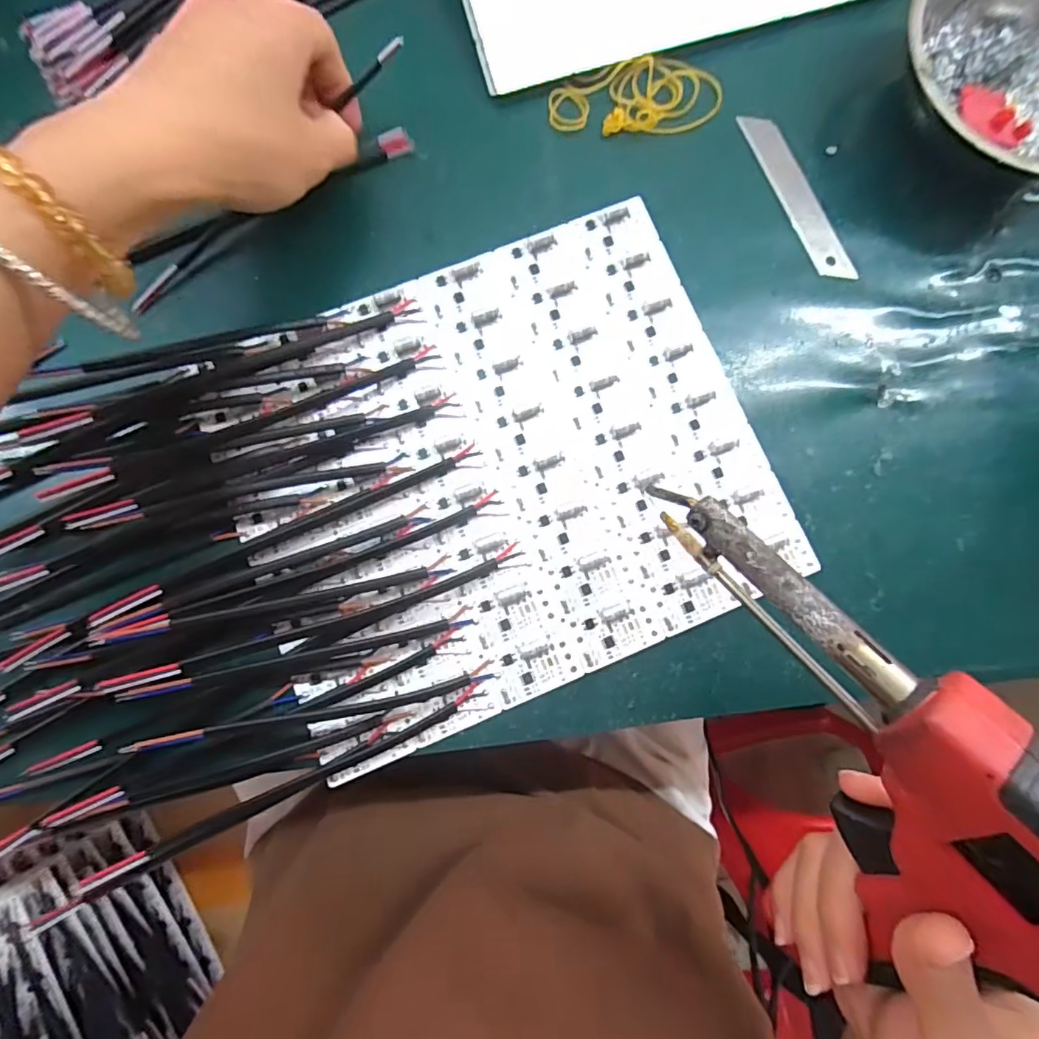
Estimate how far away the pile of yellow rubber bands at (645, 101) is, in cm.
27.7
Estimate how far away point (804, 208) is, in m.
0.278
